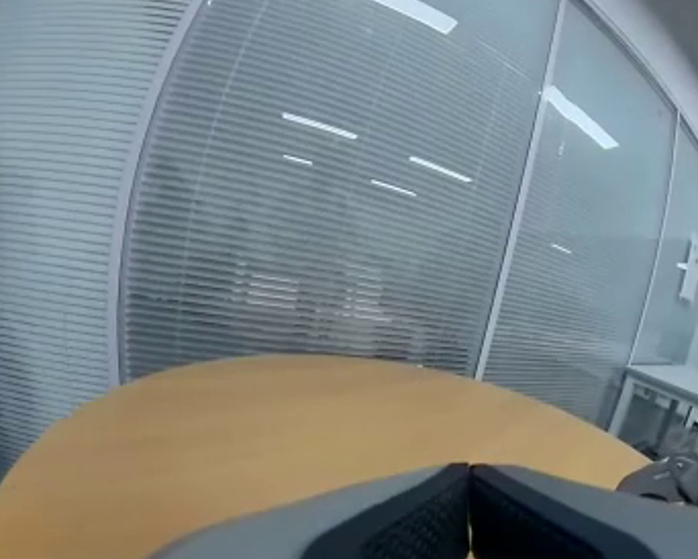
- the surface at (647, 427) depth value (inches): 52.5
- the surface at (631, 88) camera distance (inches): 38.3
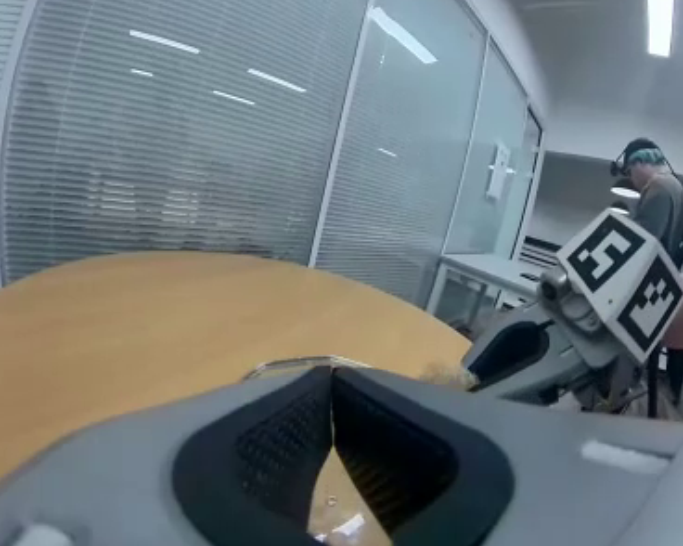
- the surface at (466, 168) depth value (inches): 69.2
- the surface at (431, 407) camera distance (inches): 3.2
